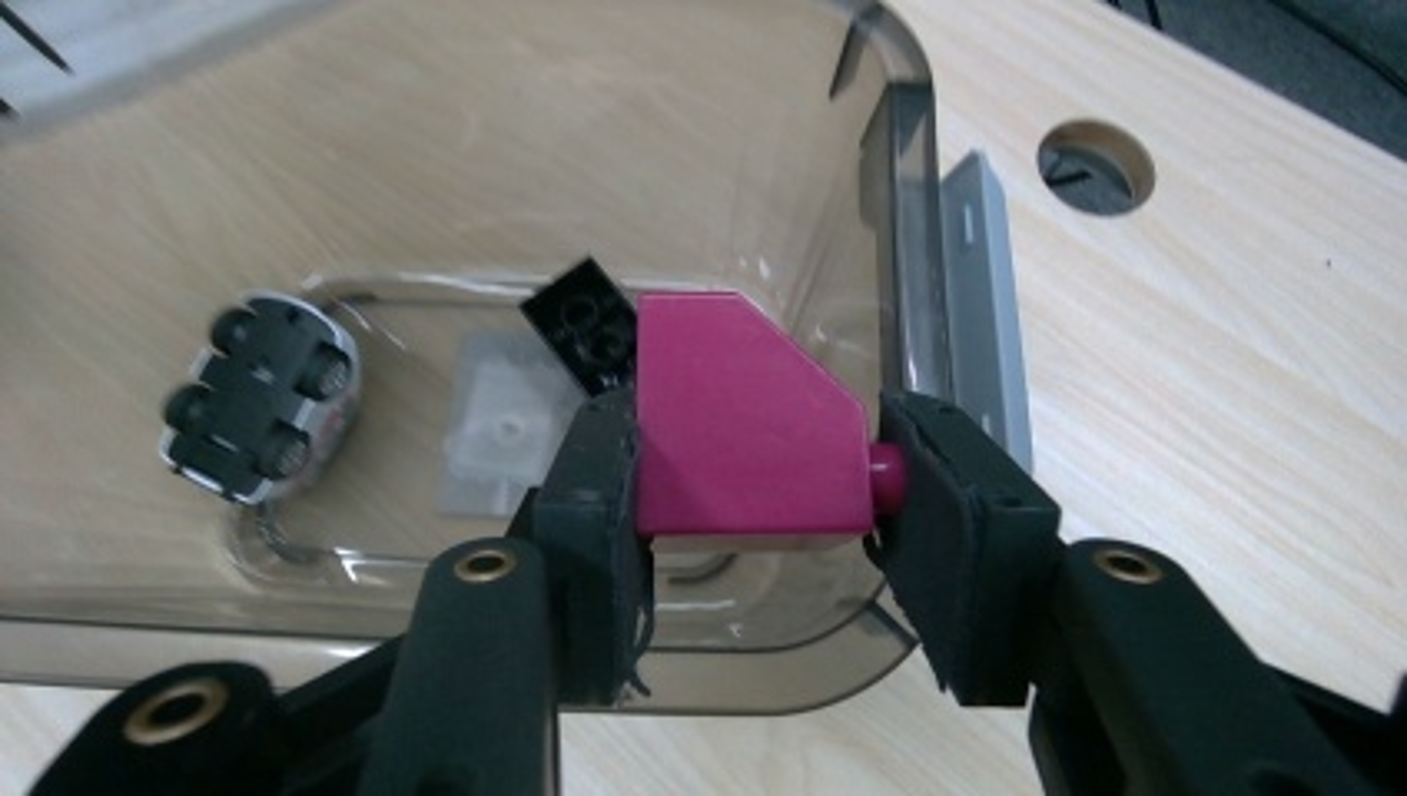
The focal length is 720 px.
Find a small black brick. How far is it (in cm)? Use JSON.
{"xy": [579, 316], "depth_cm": 25.8}
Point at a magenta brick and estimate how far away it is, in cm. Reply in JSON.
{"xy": [748, 426], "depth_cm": 9.2}
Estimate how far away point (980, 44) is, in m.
0.33
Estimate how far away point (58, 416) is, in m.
0.27
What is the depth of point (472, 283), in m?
0.28
